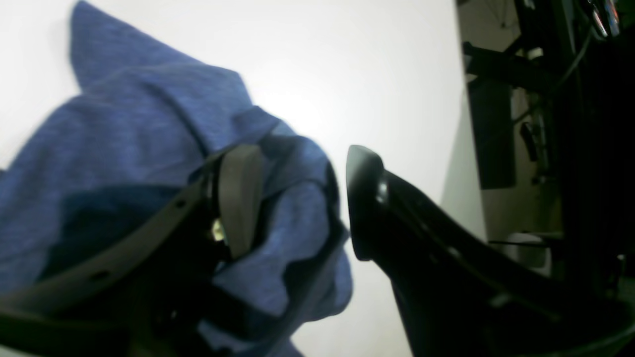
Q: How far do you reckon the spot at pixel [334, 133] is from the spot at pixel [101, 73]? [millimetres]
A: ~147 millimetres
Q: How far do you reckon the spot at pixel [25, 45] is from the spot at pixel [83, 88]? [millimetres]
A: ~26 millimetres
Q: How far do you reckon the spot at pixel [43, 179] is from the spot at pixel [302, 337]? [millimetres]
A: ~177 millimetres
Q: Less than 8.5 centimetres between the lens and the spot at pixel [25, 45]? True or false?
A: False.
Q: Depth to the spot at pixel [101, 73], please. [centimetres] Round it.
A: Looks like 13 centimetres.
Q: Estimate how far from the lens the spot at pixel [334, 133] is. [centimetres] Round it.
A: Estimated at 22 centimetres.
